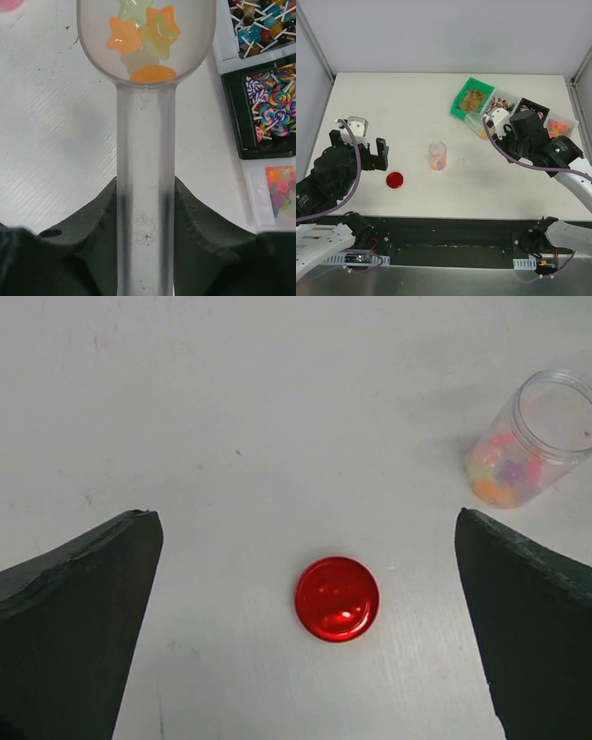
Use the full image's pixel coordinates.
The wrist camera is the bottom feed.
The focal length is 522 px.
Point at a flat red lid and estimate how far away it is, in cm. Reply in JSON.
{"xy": [337, 598], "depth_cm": 39.5}
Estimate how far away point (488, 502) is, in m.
0.426
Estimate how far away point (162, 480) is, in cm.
44.3
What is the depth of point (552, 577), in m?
0.092
